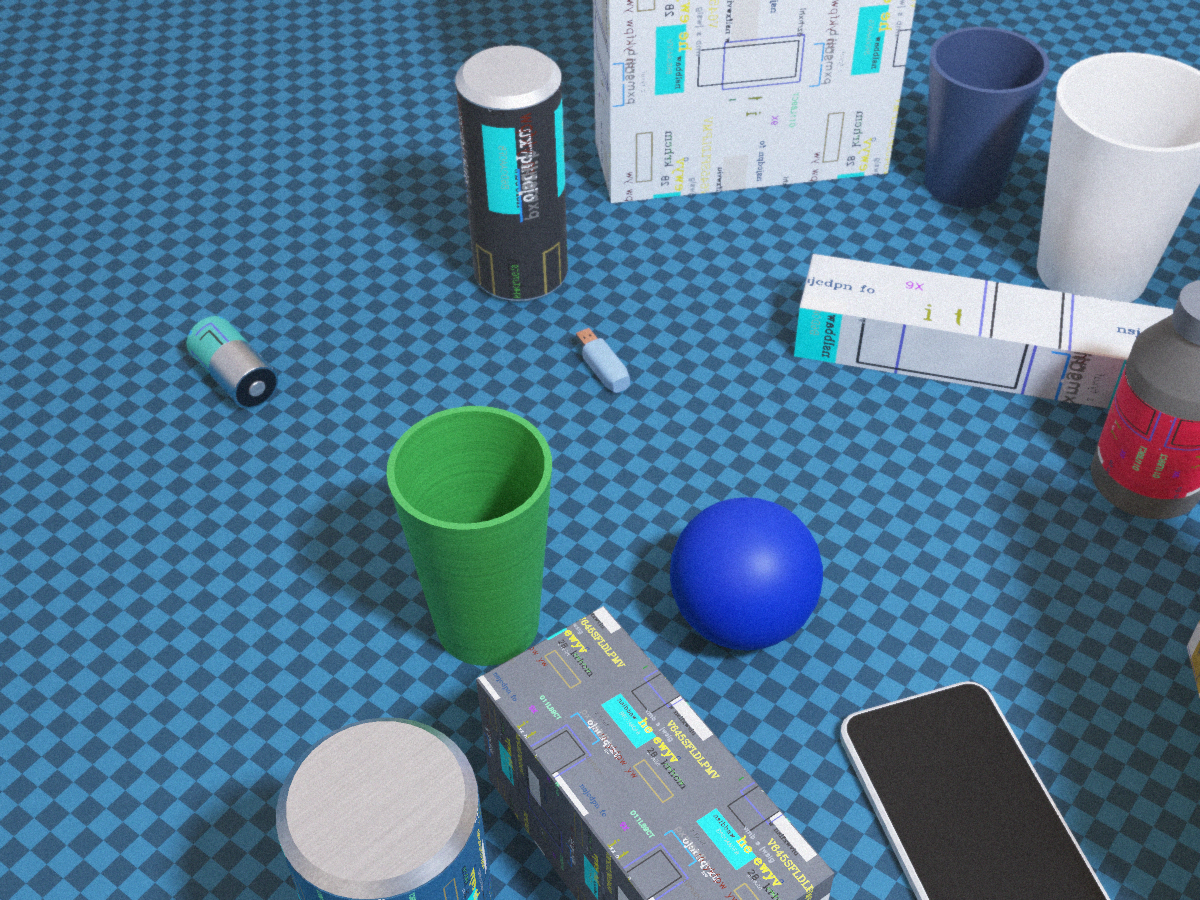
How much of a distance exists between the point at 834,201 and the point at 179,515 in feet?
1.38

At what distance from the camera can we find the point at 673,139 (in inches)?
33.64

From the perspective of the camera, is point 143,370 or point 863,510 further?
point 143,370

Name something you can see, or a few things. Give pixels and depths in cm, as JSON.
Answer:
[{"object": "can", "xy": [514, 170], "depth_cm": 75.4}, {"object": "cup", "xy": [979, 117], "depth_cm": 82.0}]

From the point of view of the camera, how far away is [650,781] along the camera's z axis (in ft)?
1.76

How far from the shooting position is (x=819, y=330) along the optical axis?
77.4 centimetres

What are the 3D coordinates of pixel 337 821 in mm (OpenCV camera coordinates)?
(-84, 119, 477)

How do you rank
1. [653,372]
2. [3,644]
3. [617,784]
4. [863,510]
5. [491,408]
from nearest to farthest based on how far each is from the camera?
[617,784]
[491,408]
[3,644]
[863,510]
[653,372]

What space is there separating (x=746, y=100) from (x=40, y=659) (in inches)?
18.83

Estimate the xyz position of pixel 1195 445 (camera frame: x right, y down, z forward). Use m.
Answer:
(0.271, -0.002, 0.675)

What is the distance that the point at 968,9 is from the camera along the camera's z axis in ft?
3.35

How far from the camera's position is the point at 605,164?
886 mm

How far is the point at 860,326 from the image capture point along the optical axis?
2.509 feet

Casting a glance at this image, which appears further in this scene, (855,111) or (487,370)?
(855,111)

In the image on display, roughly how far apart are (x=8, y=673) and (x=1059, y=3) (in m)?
0.80

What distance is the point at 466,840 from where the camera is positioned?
0.48m

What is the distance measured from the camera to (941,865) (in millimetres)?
586

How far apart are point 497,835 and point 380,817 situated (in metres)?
0.14
